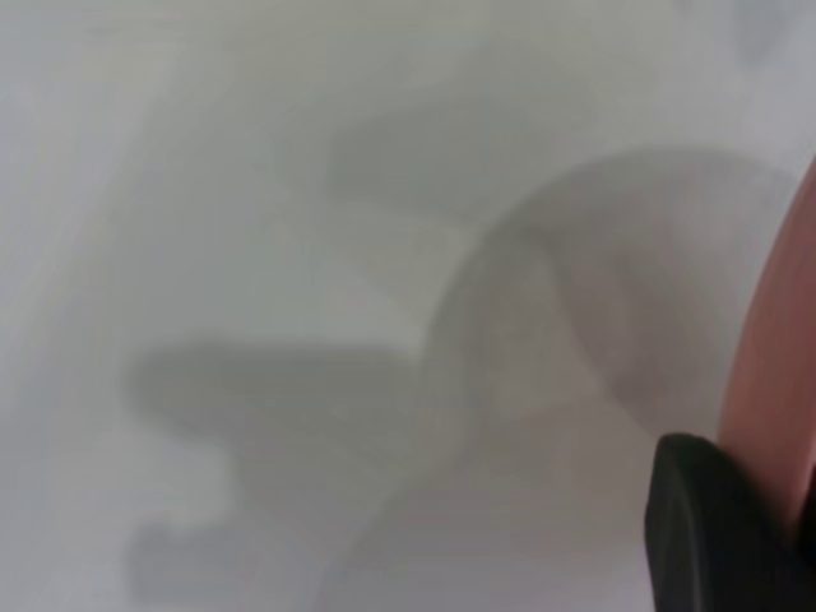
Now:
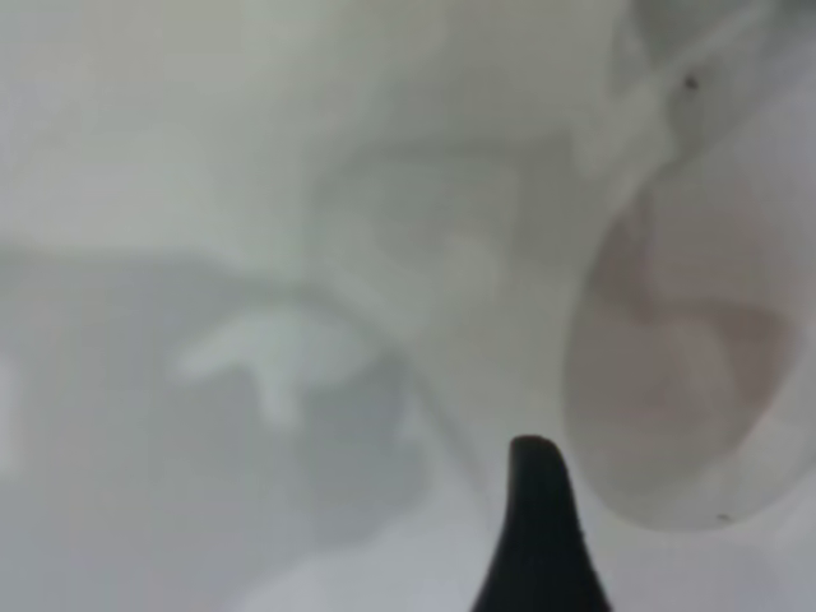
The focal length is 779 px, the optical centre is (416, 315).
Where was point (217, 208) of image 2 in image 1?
[325, 248]
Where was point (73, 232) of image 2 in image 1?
[213, 311]
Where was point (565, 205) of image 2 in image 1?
[655, 125]
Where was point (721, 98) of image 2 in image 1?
out of view
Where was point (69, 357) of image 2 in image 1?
[246, 420]
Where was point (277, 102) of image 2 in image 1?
[346, 133]
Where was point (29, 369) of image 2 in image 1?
[217, 439]
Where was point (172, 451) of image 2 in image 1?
[358, 476]
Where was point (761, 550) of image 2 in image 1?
out of view
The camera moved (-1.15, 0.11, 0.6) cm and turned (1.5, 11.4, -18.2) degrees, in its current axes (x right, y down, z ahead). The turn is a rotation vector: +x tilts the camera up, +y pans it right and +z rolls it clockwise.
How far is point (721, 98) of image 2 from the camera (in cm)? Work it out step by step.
Same point in image 1: out of view, so can't triangulate
Depth ~ 33.5 cm
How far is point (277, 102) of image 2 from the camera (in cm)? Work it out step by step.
Same point in image 1: (346, 133)
Lens distortion: small
With the camera's turn undone = (346, 133) rotated by (-1.5, -11.4, 18.2) degrees = (248, 111)
Disparity in x = 248 - 277 = -29 px
Pixels from centre = 248 - 416 = -168 px
Depth = (focal length * move right - pixels from centre * move ahead) / disparity = (779 * (-1.15) - (-168) * 0.6) / (-29) = (-895.85 - (-100.8)) / (-29) = -795.05 / (-29) = 27.4 cm
